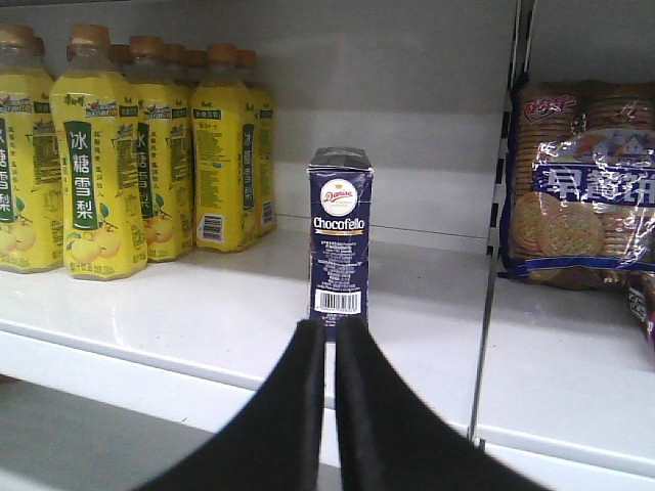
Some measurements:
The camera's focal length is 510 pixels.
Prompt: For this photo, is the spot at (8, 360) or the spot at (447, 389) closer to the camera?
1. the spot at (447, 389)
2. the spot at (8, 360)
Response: 1

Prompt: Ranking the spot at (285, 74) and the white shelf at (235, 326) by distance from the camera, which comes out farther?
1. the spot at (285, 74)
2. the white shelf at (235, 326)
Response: 1

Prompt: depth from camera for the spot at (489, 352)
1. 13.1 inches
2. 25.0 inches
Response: 1

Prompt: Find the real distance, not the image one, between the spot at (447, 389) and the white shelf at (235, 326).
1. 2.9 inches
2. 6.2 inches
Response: 2

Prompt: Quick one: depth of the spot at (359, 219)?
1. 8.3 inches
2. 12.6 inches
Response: 2

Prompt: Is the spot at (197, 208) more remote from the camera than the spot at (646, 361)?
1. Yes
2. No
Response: 1

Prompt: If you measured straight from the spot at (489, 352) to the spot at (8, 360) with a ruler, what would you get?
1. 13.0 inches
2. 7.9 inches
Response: 1

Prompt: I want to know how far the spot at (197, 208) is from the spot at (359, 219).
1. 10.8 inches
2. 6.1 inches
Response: 1

